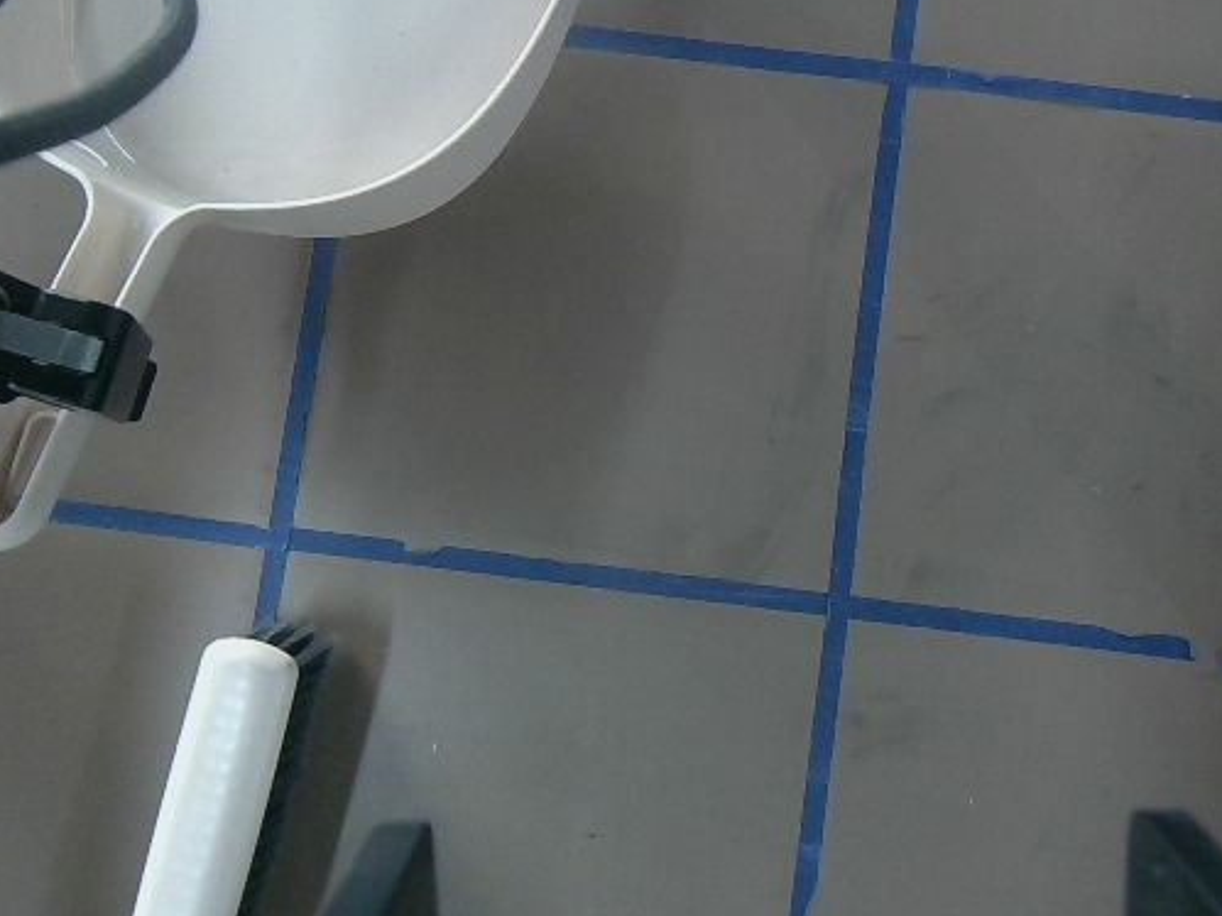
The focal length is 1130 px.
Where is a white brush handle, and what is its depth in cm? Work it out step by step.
Position in the image: (236, 718)
Edges: (159, 821), (256, 846)
Apparent span = √((256 - 159)² + (846 - 821)²) = 100 px
True span ≈ 3.7 cm
Depth = focal length × true span / apparent span = 1130 × 3.7 / 100 = 41.8 cm
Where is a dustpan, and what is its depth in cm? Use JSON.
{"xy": [383, 15], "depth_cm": 41.7}
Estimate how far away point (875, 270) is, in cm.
49.8
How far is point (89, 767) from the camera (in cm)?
48.4
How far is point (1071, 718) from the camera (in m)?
0.485
